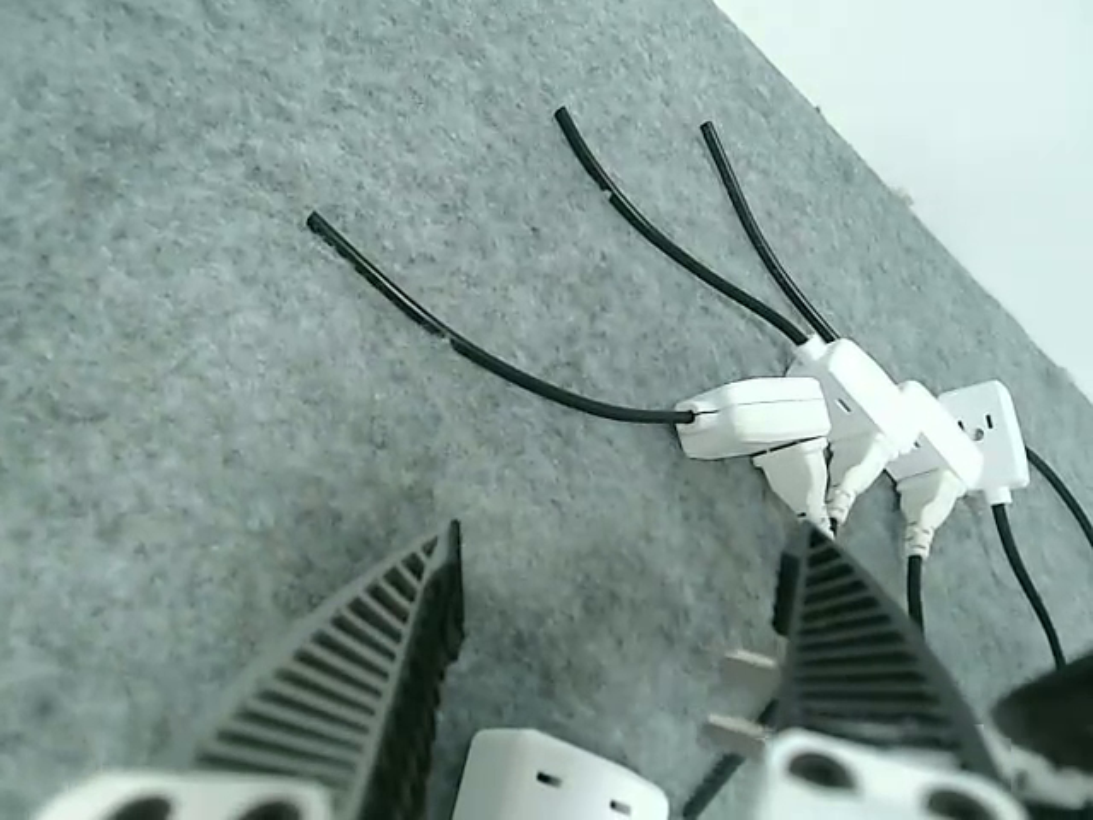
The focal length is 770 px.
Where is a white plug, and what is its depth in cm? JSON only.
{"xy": [521, 776], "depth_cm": 16.0}
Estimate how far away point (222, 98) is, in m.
0.199
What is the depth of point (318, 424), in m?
0.183
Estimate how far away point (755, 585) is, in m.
0.254
